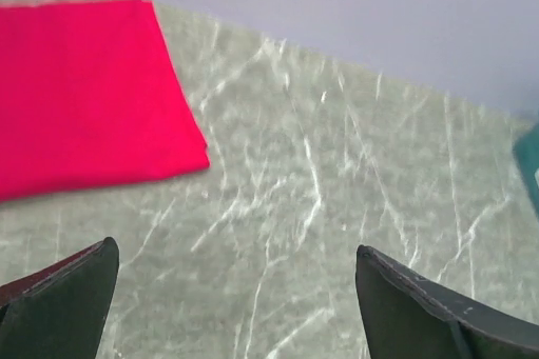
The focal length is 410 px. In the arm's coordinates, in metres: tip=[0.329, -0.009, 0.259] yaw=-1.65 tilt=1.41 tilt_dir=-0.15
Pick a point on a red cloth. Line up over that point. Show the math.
Red cloth: at (55, 96)
Where the gripper would land: (127, 353)
Offset right in the picture ≈ -0.109 m
Offset up in the picture ≈ 0.229 m
Picture right, in the arm's axes = (cos(yaw), sin(yaw)) = (cos(-1.65), sin(-1.65)) = (-0.079, -0.997)
Picture up, in the arm's axes = (-sin(yaw), cos(yaw)) = (0.997, -0.079)
Move = offset right * picture right + offset up * picture up = -0.109 * (-0.079, -0.997) + 0.229 * (0.997, -0.079) = (0.237, 0.091) m
New position = tip + move = (0.329, -0.009) + (0.237, 0.091) = (0.566, 0.082) m
Length of the move = sqrt(0.237^2 + 0.091^2) = 0.254 m
Lined up before moving (within 0.02 m)? 0.254 >= 0.02, so no
